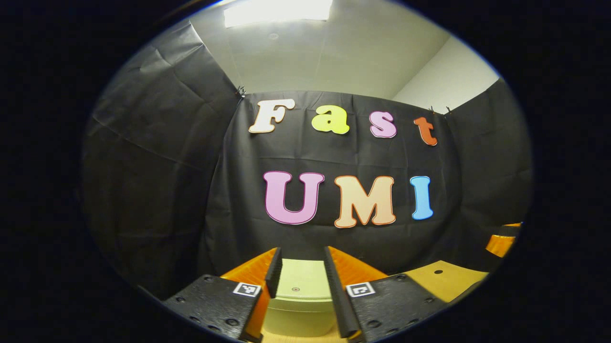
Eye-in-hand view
How far away does pixel [340, 95] sit from the point where this was shot?
A. 149.9 centimeters
B. 94.7 centimeters
B
Distance between pixel [224, 113] and pixel [225, 122] please
A. 12.3 centimeters
B. 6.9 centimeters
C. 3.9 centimeters
D. 21.9 centimeters
B
how far is it pixel [355, 197] to pixel [340, 95]
A. 45.2 centimeters
B. 24.9 centimeters
C. 81.8 centimeters
D. 13.8 centimeters
C
Is distance camera to pixel [376, 228] smaller than 120 centimeters?
A. Yes
B. No
A
Find the distance between pixel [224, 113] and the camera.
A. 78.0 centimeters
B. 161.7 centimeters
A
Which of these is closer to the viewer: pixel [225, 122] or pixel [350, 206]?
A. pixel [225, 122]
B. pixel [350, 206]
B
